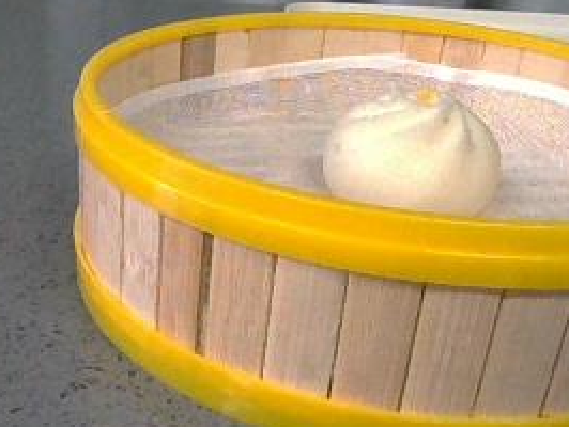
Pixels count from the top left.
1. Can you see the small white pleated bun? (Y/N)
Y.
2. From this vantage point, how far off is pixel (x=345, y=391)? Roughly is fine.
211 mm.
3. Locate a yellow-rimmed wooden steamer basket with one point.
(x=411, y=331)
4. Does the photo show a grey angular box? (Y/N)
N.
